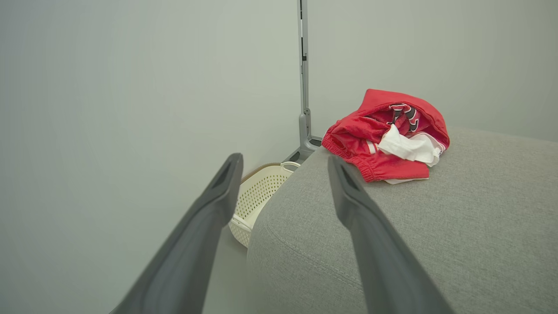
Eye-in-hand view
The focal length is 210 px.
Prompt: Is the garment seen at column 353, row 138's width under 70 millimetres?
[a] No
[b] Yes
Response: a

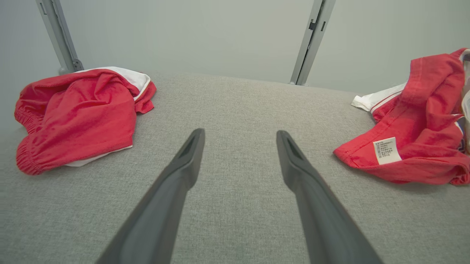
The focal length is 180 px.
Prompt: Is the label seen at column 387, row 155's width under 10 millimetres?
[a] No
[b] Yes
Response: a

